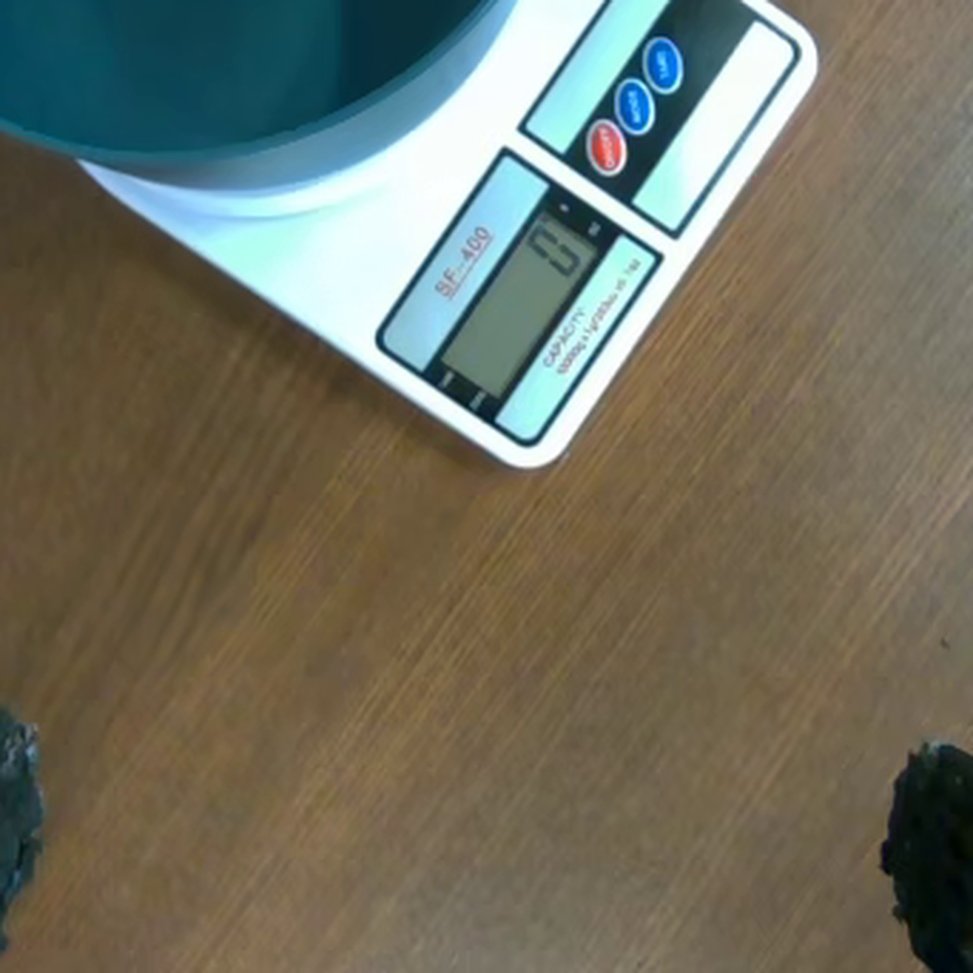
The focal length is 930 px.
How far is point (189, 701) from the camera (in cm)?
28.2
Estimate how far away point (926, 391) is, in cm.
27.3
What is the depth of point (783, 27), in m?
0.27
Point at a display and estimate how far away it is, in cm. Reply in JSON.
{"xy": [550, 260], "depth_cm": 26.5}
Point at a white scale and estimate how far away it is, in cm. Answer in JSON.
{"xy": [482, 260], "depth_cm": 26.4}
